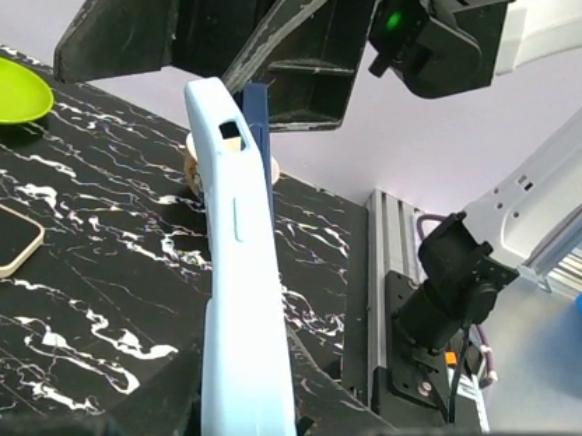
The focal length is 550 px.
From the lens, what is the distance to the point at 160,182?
2.131 feet

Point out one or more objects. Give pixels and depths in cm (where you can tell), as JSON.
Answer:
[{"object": "light blue phone case", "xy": [234, 291], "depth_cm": 9.2}, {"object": "dark blue phone", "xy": [259, 123]}]

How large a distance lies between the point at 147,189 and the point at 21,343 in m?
0.264

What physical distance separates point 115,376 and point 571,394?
56.0cm

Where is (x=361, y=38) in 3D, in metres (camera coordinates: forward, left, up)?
(0.231, -0.028, 0.073)

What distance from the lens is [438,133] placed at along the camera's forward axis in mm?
838

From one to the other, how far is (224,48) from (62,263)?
31.0 cm

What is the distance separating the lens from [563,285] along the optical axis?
2.995 ft

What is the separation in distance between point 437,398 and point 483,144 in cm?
43.7

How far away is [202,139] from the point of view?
0.497 feet

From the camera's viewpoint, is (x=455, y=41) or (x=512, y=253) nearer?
(x=455, y=41)

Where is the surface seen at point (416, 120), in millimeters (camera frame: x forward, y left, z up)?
(832, -183, 141)

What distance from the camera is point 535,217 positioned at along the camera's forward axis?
0.504 metres

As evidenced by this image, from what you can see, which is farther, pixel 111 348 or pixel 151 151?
pixel 151 151

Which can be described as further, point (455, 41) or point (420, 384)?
point (420, 384)

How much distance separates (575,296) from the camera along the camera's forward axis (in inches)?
35.44

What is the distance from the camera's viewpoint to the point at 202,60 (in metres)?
0.268

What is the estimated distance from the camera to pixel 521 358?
69.3 centimetres
